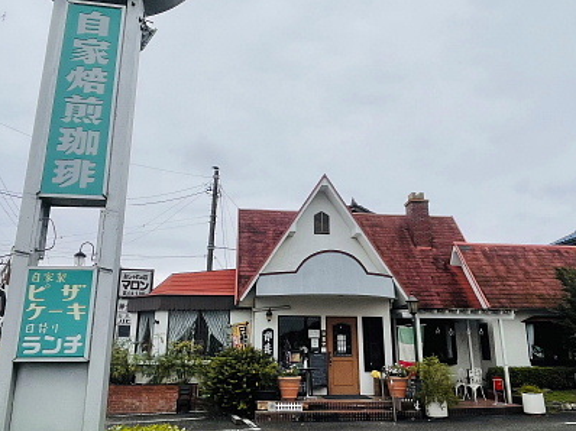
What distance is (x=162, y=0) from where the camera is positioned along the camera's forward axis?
4961mm

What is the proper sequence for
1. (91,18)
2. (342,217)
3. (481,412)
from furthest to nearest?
(342,217) > (481,412) > (91,18)

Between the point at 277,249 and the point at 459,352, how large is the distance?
7290mm

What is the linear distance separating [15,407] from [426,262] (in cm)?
1580

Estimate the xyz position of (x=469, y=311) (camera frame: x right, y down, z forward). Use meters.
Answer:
(5.39, 2.88, 14.11)

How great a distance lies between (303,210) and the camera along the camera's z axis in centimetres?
1533

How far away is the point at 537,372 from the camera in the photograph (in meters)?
15.4

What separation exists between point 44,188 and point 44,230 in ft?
1.20

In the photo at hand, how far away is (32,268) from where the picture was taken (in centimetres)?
378

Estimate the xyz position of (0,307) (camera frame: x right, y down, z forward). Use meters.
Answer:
(-2.57, 0.83, 4.24)

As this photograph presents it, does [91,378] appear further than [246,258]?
No

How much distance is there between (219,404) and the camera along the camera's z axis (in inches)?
505

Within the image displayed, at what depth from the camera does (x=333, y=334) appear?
1465 cm

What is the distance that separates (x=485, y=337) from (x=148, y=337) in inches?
467

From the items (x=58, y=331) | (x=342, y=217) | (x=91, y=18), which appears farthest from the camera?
(x=342, y=217)

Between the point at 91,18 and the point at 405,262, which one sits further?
the point at 405,262

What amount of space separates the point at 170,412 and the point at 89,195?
1084 centimetres

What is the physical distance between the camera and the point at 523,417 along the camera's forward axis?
41.5 feet

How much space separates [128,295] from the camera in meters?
16.4

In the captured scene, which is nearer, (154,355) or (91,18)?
(91,18)

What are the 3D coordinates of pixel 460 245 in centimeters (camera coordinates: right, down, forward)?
(652, 115, 1795)

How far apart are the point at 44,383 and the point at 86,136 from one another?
2038 millimetres

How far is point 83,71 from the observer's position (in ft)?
14.0
